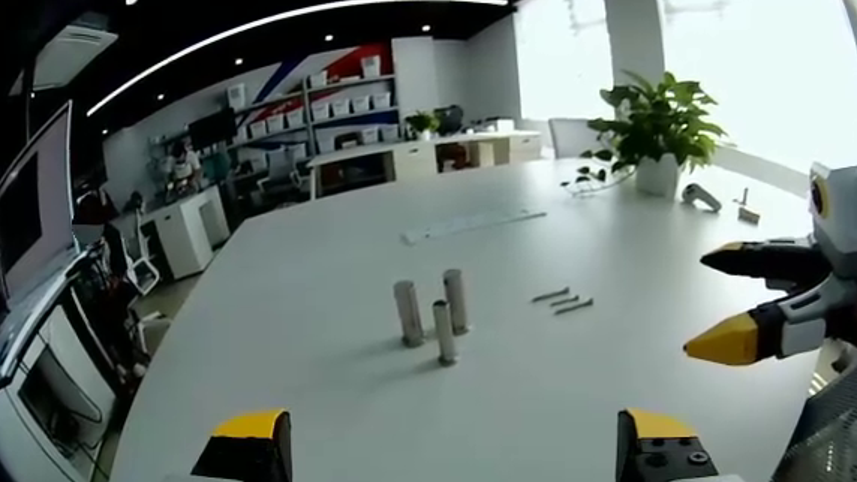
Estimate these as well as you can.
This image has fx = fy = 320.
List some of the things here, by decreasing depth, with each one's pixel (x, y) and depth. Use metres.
- white storage bin: [370, 135]; 4.546 m
- white storage bin: [381, 101]; 4.516 m
- white storage bin: [340, 108]; 4.298 m
- white storage bin: [370, 66]; 4.262 m
- green potted plant: [423, 123]; 3.084 m
- computer monitor: [209, 130]; 2.622 m
- white chair: [571, 136]; 1.569 m
- green potted plant: [661, 130]; 0.611 m
- metal cylinder: [454, 291]; 0.300 m
- metal cylinder: [405, 295]; 0.285 m
- metal cylinder: [442, 316]; 0.264 m

